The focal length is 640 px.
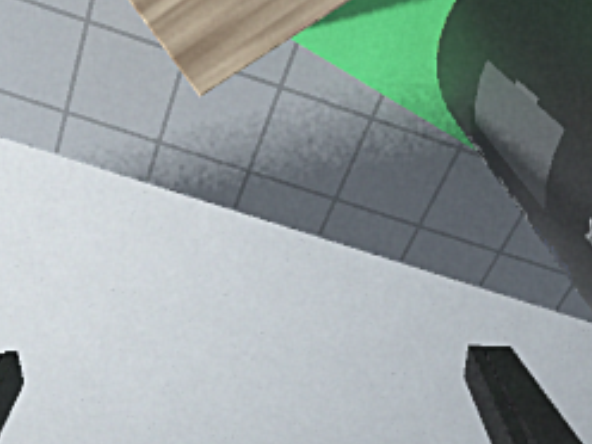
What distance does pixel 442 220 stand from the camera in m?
0.220

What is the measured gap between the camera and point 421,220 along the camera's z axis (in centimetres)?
22.0

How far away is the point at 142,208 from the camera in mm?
925

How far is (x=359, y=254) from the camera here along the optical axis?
0.974 m

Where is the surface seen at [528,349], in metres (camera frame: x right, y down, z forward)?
(0.374, 0.203, 1.073)

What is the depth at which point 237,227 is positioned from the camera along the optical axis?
945mm

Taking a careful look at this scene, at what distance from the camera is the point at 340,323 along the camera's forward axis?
1038 mm

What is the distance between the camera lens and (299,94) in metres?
0.196

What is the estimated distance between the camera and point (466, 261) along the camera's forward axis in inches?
8.99

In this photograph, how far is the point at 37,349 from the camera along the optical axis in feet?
3.445
